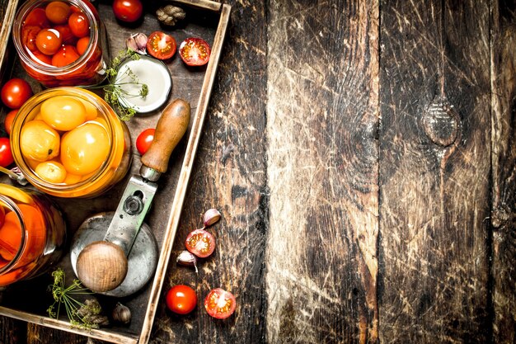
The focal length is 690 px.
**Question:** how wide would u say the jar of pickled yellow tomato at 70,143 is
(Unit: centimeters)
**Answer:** roughly 10.7 cm

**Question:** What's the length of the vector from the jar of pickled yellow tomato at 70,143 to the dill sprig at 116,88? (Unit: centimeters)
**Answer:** roughly 9.9 cm

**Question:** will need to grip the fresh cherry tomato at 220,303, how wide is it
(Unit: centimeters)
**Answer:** roughly 3.5 cm

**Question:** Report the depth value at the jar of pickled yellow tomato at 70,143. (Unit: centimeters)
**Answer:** roughly 65.8 cm

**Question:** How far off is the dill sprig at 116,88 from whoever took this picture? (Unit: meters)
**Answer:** roughly 0.731 m

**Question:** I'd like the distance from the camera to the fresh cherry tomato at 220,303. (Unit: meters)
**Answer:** roughly 0.746 m

